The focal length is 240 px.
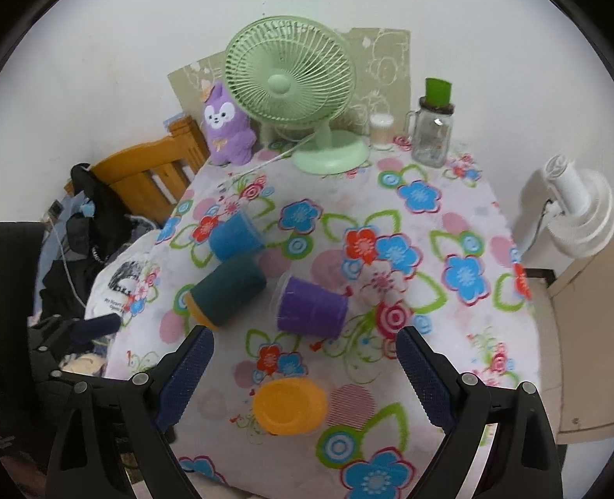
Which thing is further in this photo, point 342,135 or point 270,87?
point 342,135

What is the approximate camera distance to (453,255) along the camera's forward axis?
31.8 cm

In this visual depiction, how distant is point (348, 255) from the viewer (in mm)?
351

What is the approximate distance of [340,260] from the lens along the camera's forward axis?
0.35 m

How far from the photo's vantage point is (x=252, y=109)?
37.1 cm

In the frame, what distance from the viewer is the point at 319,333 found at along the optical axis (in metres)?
0.26

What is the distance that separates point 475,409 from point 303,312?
0.686 ft

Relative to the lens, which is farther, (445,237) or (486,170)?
(486,170)

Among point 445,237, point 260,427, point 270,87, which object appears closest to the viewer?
point 260,427

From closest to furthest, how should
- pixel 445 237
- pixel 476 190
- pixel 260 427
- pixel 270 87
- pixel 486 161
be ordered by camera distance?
pixel 260 427 < pixel 270 87 < pixel 445 237 < pixel 476 190 < pixel 486 161

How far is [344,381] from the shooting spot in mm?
250

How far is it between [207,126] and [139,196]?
55.2 cm

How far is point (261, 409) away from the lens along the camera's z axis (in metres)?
0.18

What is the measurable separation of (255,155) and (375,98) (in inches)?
13.13

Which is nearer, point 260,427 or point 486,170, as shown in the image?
point 260,427

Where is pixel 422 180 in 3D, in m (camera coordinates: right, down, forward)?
(0.228, -0.140, 0.425)

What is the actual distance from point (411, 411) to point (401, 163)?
0.46 metres

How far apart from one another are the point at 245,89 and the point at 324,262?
31.2 centimetres

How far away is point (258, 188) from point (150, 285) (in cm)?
29.9

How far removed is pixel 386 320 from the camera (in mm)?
285

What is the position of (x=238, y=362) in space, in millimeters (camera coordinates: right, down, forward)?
(-91, 148, 284)

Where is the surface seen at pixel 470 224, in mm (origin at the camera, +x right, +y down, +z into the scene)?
(282, -46, 344)

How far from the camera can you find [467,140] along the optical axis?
48.9 centimetres
